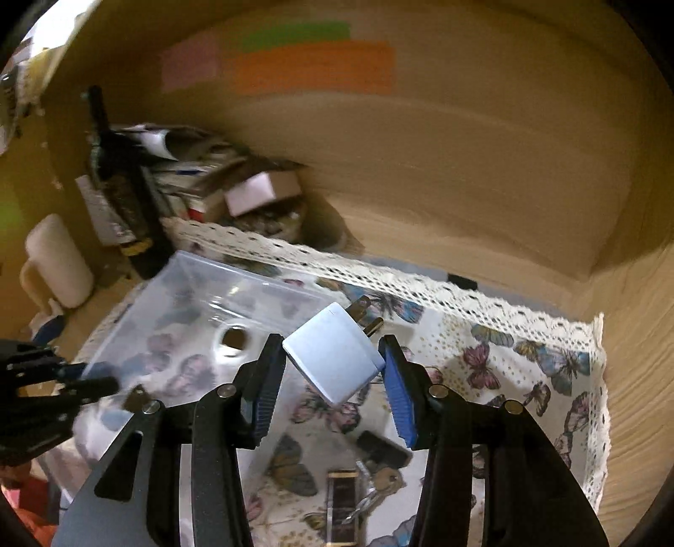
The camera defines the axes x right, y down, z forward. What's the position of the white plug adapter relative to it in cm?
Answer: (0.1, 3.3, 10.5)
